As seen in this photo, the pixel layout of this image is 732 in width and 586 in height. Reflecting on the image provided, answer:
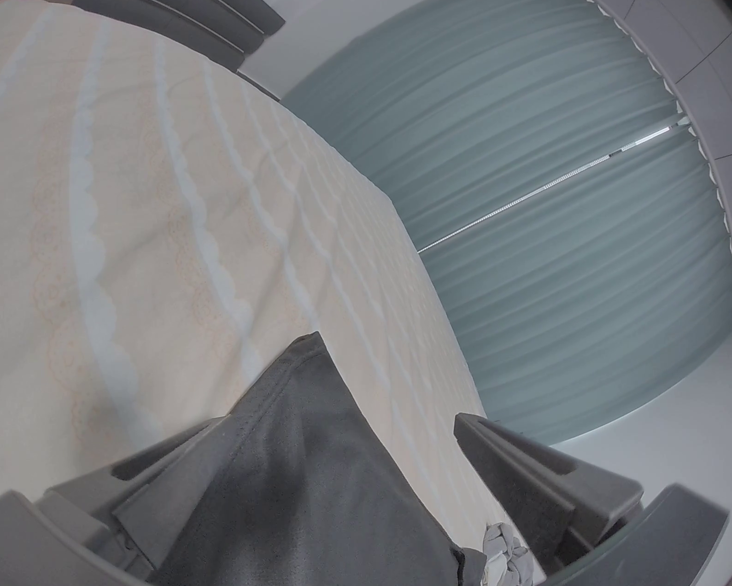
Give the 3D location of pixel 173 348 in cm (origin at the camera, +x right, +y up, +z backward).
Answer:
(-9.3, -2.7, -9.2)

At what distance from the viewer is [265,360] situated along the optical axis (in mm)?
139

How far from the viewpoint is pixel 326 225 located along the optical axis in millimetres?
319

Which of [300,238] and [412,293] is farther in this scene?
[412,293]

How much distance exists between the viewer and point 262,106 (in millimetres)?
315

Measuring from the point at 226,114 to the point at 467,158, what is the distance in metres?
1.428

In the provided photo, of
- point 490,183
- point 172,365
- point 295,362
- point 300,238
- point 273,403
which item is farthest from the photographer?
point 490,183

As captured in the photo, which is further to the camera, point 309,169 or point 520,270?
point 520,270

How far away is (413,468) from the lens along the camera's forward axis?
0.241m

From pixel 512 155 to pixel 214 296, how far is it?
1.628 meters

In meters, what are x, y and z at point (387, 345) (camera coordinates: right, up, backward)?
(0.030, -0.071, -0.323)

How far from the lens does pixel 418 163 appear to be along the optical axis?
4.476 ft

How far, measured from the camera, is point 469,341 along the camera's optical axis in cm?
143.8

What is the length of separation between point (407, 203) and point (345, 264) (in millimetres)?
1259

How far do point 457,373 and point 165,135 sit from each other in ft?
2.877

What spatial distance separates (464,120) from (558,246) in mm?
924

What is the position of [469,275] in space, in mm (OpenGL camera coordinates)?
(622, 109, -1381)

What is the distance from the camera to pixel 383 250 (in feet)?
1.770

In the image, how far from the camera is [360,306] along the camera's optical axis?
0.298 metres

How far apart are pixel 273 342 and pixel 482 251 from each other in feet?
4.683

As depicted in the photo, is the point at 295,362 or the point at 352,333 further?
the point at 352,333

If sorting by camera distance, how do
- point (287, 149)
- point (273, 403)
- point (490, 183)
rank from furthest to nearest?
1. point (490, 183)
2. point (287, 149)
3. point (273, 403)

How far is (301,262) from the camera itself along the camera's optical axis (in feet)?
0.736
